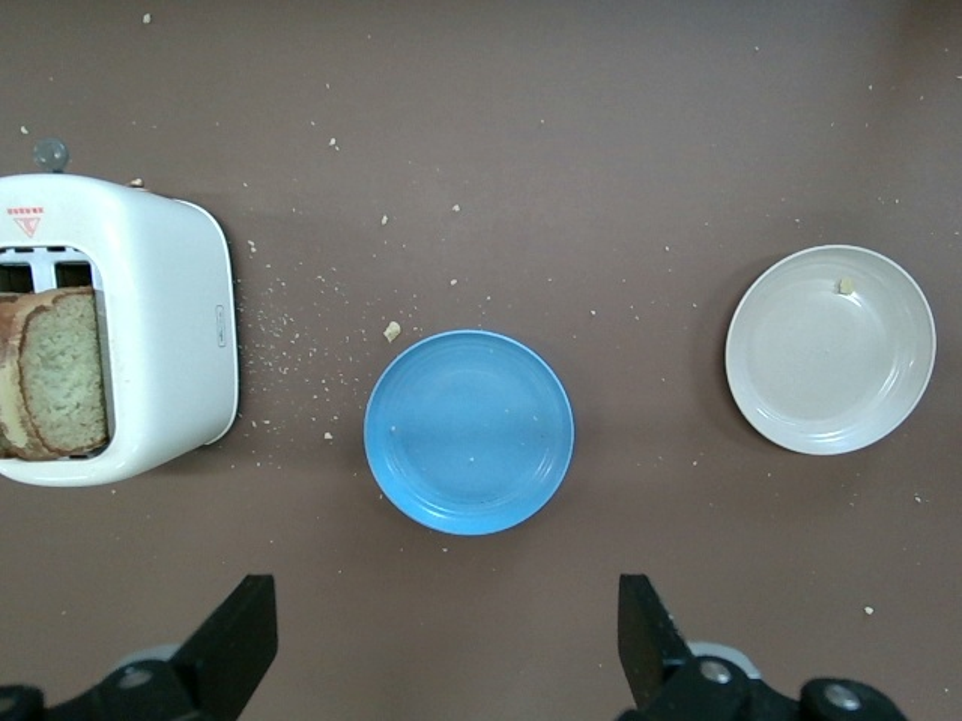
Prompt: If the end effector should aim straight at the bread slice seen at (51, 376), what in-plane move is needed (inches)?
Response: 10.5 inches to the left, 1.5 inches up

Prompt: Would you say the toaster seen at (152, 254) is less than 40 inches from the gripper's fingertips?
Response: yes

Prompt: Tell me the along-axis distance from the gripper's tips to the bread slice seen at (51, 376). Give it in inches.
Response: 8.1 inches

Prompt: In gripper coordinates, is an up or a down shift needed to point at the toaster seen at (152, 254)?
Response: up

